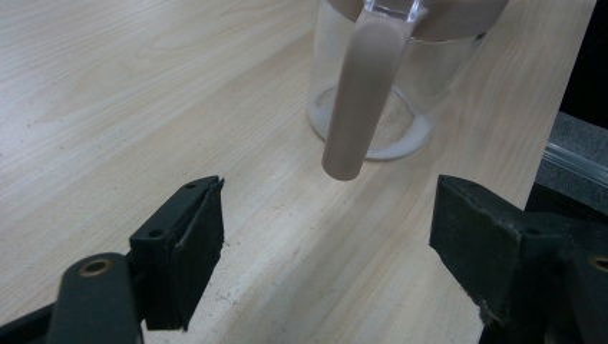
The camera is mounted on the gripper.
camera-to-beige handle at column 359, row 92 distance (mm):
109
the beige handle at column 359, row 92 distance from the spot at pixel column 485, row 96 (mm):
165
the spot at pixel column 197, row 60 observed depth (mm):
220
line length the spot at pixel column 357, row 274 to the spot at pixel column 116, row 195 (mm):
121
